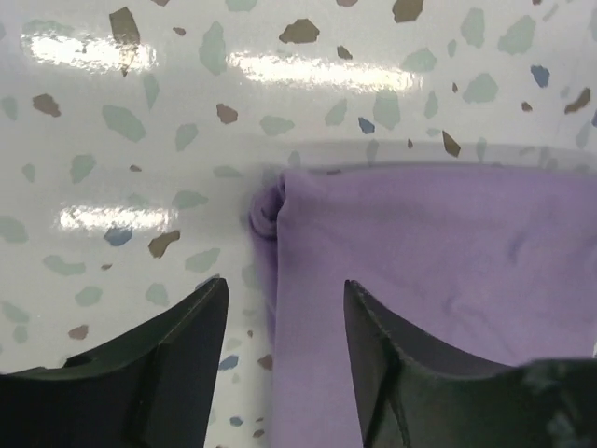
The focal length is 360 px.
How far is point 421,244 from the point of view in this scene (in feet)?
0.68

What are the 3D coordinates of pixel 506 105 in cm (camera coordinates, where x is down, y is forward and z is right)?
(-7.0, 20.9, 11.7)

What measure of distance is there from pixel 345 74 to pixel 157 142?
0.326ft

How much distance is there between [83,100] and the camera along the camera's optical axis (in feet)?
0.53

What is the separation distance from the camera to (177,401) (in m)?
0.09

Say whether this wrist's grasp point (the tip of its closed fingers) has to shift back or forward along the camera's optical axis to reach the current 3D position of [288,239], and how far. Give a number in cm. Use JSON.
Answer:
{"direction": "forward", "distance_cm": 3.8}

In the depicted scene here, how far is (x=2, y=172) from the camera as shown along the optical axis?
0.17m

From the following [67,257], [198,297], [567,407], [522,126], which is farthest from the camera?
[522,126]

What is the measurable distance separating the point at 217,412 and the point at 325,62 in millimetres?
223

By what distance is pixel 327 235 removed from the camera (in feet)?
0.62

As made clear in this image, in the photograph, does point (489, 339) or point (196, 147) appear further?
point (489, 339)

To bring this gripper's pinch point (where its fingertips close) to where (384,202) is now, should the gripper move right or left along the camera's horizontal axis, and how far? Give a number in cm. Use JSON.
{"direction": "right", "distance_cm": 5.0}

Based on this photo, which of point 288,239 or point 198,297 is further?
point 288,239

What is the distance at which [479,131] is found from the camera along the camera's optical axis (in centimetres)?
21.1

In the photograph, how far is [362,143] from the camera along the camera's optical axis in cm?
19.8

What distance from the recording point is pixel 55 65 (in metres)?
0.16

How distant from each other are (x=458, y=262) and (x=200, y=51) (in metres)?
0.18

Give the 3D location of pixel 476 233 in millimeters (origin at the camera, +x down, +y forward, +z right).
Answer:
(4, 215, 102)

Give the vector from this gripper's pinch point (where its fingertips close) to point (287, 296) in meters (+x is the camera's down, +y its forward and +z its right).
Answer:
(0.013, 0.048, -0.001)

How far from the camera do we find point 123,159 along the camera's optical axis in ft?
0.57

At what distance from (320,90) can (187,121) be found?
68mm

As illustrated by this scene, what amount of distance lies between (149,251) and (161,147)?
0.06 m

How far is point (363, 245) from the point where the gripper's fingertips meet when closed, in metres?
0.07

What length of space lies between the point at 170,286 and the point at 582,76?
269 mm

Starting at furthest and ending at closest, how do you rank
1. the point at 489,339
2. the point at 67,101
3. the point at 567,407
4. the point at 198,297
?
the point at 489,339 → the point at 67,101 → the point at 198,297 → the point at 567,407

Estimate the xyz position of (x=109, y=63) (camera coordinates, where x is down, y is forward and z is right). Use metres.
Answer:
(-0.073, 0.160, -0.087)
